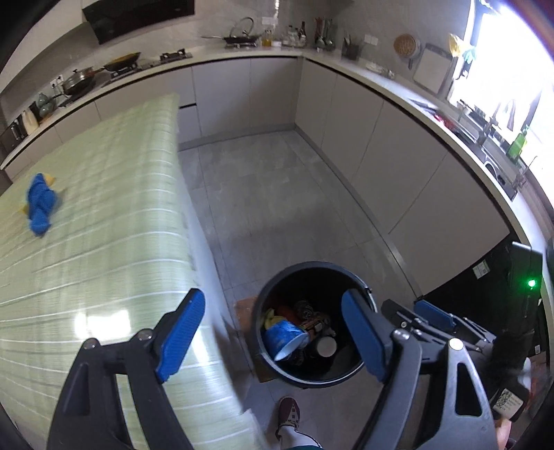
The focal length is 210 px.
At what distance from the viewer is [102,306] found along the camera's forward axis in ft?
0.45

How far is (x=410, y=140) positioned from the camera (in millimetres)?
739

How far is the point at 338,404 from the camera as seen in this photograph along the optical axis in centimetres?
68.6

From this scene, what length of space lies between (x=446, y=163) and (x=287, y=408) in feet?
3.98

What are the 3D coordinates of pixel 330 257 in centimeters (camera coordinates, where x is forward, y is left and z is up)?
(111.8, -32.5, -11.3)

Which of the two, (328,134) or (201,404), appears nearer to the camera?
(201,404)

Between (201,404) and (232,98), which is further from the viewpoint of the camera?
(232,98)

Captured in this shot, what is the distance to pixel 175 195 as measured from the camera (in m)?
0.23

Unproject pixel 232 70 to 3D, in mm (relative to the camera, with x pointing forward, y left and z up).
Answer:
(1138, 268, 1168)

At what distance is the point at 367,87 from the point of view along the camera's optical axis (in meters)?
0.83

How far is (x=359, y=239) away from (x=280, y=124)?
1.21 meters

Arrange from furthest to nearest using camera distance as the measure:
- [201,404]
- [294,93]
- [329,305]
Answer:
[294,93], [329,305], [201,404]

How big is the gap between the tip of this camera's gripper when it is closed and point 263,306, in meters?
0.24

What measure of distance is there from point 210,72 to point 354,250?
59.32 inches

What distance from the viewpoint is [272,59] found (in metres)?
1.14

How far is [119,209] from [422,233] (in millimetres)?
1122

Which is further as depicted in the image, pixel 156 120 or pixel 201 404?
pixel 156 120

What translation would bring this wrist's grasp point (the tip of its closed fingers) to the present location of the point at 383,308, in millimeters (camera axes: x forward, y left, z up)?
(38, -105, -33)

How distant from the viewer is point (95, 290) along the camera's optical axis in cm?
14.5

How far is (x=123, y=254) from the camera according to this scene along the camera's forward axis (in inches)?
6.78

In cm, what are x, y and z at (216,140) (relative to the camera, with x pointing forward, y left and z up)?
(162.0, 45.2, 80.7)

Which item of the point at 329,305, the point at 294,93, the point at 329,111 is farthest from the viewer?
the point at 294,93

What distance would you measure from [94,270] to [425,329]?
290mm

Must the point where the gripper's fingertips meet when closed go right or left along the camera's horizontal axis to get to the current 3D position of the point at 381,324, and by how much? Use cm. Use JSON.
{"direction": "right", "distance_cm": 4.9}

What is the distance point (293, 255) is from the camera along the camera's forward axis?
1116 millimetres

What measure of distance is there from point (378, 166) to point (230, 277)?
38.58 inches

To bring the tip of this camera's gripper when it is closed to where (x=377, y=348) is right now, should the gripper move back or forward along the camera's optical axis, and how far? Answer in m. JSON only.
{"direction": "back", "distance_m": 0.062}
